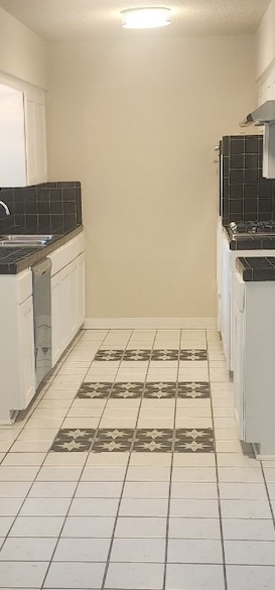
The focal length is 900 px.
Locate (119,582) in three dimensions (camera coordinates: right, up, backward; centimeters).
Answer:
(-6, -101, -313)

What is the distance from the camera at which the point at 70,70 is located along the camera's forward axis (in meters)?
7.41

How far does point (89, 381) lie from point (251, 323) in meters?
1.94

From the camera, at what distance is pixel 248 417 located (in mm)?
4347

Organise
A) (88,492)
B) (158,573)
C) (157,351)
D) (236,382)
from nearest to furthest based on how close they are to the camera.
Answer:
(158,573)
(88,492)
(236,382)
(157,351)

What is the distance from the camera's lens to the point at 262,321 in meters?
4.28

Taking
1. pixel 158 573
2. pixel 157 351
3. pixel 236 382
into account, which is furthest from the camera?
pixel 157 351

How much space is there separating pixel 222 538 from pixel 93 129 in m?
4.64

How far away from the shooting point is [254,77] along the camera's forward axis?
7287mm

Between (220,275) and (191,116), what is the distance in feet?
4.60

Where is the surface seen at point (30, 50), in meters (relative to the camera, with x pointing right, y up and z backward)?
(-0.79, 1.79, -6.61)

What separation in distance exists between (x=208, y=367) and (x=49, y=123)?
2.59 m

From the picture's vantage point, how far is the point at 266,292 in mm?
4261

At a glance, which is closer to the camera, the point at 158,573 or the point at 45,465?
the point at 158,573

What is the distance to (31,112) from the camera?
266 inches

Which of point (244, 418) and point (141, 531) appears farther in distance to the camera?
point (244, 418)

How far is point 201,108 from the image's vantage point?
7386mm

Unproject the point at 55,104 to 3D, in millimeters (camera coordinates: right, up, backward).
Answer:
(-678, 1575, -7446)

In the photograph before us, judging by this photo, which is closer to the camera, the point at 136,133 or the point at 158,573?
the point at 158,573

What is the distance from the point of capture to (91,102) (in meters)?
7.43

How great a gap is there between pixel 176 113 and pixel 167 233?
0.98 meters

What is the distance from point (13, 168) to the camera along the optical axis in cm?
643

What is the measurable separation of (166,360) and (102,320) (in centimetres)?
133
